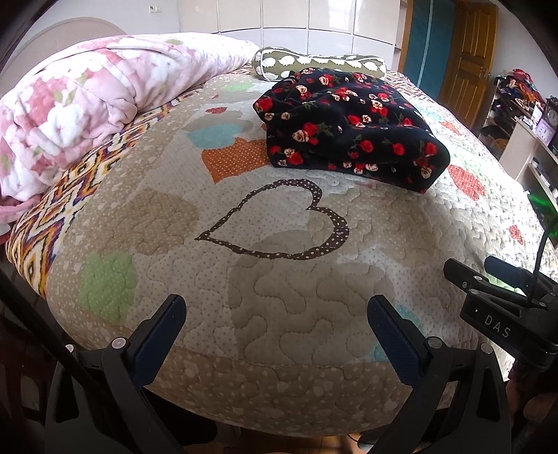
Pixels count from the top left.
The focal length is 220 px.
**Question:** I'd like the distance from the camera to the black floral garment at 352,122. Answer in a sentence.
**Answer:** The depth is 207 mm.

**Question:** Check whether the camera can see a quilted bed. (Y/N)
**Answer:** Y.

**Question:** How far is the spot at 449,171 from where the picture was taken? Tell me briefly.
**Answer:** 252 mm.

